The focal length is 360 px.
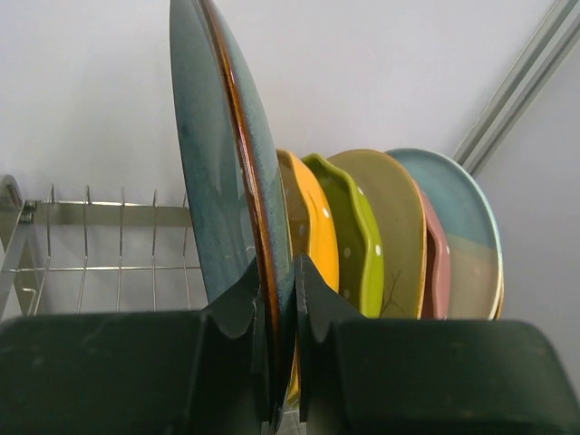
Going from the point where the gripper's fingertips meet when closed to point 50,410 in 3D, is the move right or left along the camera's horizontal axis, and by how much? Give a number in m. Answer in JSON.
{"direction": "left", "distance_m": 0.017}

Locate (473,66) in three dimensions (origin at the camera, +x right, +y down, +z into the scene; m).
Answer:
(0.207, -0.171, 0.399)

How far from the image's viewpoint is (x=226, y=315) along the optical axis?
80 mm

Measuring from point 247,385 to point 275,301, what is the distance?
3.4 cm

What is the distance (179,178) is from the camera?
1.176 ft

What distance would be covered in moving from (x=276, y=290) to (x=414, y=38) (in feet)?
1.128

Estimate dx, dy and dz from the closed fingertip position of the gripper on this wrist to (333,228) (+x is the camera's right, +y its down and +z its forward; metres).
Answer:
(0.028, -0.011, 0.065)

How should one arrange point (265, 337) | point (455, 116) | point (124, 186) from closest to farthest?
point (265, 337) → point (124, 186) → point (455, 116)

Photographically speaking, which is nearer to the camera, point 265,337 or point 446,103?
point 265,337

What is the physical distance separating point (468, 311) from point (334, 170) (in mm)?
137

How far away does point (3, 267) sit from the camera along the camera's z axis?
0.281 m

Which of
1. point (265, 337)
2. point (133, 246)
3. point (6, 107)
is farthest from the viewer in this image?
point (133, 246)

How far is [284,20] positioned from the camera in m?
0.292

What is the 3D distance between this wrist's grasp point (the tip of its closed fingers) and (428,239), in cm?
13.2

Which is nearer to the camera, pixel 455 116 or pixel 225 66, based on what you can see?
pixel 225 66

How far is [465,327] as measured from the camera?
3.3cm

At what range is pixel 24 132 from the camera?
0.913 feet

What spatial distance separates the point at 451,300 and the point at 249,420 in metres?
0.230

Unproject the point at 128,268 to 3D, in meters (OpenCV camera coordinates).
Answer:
(-0.187, 0.059, 0.404)

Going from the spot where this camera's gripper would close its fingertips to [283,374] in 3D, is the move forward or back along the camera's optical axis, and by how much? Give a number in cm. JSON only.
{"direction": "back", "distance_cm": 5.2}

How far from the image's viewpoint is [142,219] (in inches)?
14.42

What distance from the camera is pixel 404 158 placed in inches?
12.44

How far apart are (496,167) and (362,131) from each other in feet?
0.672

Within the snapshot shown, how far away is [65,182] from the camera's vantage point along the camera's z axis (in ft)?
1.044

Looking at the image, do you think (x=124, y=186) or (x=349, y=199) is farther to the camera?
(x=124, y=186)

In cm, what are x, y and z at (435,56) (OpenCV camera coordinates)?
(15.2, -16.9, 37.1)

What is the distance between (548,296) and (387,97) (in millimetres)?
301
